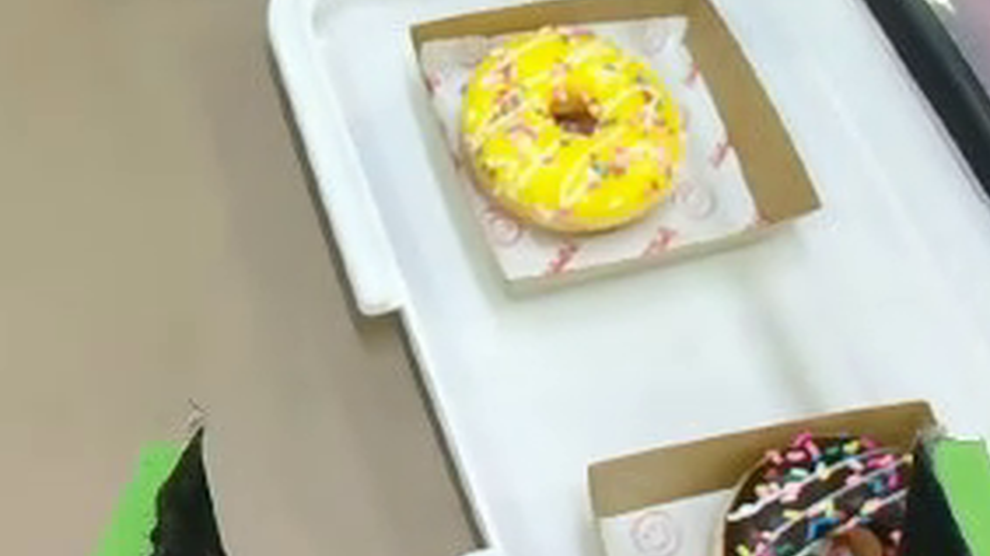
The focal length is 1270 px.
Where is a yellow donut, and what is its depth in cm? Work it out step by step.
Pixel: (575, 134)
Edge pixels: (463, 129), (680, 129)
Span in pixels = 680 - 463 = 217 px
Physical span ~ 9.1 cm
Distance = focal length * physical span / span in pixels = 1270 * 9.1 / 217 = 53.3 cm
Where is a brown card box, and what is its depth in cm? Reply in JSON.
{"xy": [767, 159], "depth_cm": 53.3}
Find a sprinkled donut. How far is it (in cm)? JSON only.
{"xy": [816, 519], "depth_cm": 41.9}
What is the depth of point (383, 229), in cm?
48.0
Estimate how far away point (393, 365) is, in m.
0.476
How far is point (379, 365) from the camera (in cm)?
47.5
